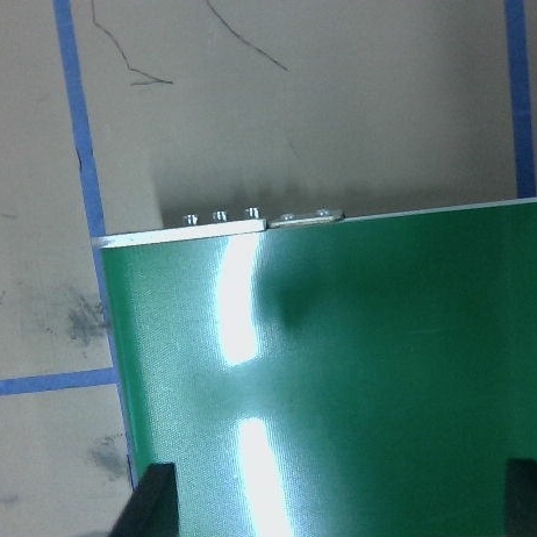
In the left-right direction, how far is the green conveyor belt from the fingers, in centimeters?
0.8 to the right
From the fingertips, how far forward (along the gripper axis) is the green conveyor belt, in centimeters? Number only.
8.5
